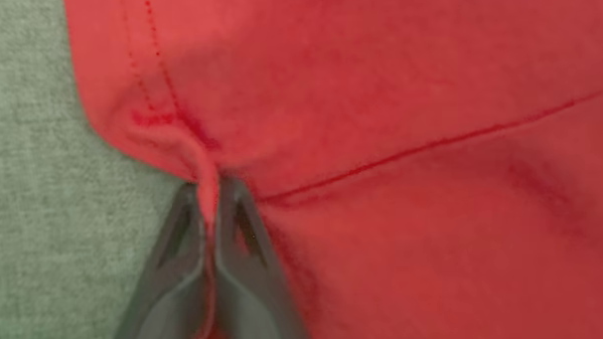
Checking the surface at (273,183) against the surface at (69,323), the one with less depth is the surface at (69,323).
The distance from the surface at (112,5) to the surface at (54,166) is 0.037 meters.
By my estimate, the surface at (112,5) is 0.096 meters from the camera.
The actual distance between the surface at (50,172) and the surface at (273,183) is close to 0.044 meters.
Along the camera's viewing axis, the surface at (54,166) is 0.083 meters out.
The surface at (93,205) has a depth from the camera of 0.084 meters.
The surface at (129,126) is at a depth of 0.090 meters.
